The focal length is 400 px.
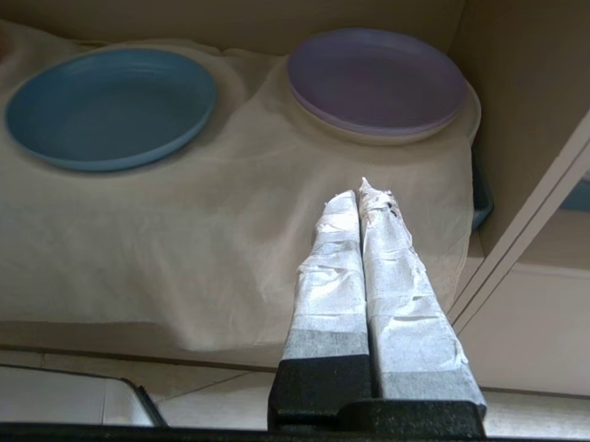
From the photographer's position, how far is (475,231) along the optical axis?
0.443m

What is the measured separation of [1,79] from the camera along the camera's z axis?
45.6cm

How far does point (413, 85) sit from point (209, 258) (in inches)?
12.52

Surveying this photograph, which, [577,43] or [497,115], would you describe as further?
[497,115]

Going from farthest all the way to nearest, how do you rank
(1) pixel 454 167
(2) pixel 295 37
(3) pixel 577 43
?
(2) pixel 295 37 → (1) pixel 454 167 → (3) pixel 577 43

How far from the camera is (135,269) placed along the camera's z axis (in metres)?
0.456

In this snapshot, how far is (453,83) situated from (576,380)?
22.00 inches

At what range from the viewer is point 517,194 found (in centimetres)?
37.9

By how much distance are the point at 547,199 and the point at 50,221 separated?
0.497 meters

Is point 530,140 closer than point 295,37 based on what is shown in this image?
Yes

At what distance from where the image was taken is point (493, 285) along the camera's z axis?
0.465 metres

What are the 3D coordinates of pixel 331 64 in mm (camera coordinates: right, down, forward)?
(46, -195, 491)

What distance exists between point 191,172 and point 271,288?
0.498 ft

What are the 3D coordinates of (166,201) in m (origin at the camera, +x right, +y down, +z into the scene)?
(-0.121, -0.018, 0.387)

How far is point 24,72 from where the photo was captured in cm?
47.3

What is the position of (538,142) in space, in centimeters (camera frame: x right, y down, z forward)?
(22.9, -7.4, 35.2)

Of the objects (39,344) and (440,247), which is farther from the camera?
(39,344)

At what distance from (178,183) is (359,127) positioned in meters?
0.186

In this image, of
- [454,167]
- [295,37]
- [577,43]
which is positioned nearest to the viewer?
[577,43]

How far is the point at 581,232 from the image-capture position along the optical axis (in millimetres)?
470

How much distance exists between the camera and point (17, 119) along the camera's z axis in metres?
0.417

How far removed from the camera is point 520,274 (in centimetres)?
44.6

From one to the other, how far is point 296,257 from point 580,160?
0.277 m
